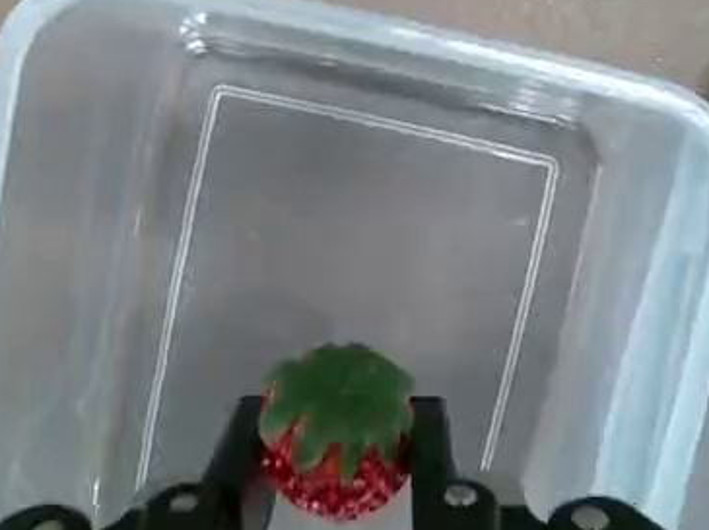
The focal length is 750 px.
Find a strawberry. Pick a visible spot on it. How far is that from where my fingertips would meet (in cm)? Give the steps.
Where the fingertips would meet: at (345, 429), depth ≈ 15.6 cm
Strawberry: at (335, 420), depth ≈ 13.9 cm
Forward = object depth − fingertip depth = 13.9 − 15.6 = -1.7 cm
Right of the fingertips ≈ -0.1 cm
Down from the fingertips ≈ -0.8 cm
Distance = √(forward² + right² + down²) = √((-1.7)² + (-0.1)² + (-0.8)²) = 1.9 cm
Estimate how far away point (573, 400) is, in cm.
18.6
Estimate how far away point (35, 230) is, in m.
0.17
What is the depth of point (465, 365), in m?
0.19
